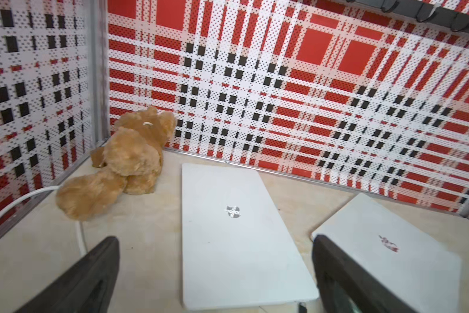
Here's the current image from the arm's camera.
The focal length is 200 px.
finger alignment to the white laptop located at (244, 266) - right by 49mm and down by 234mm
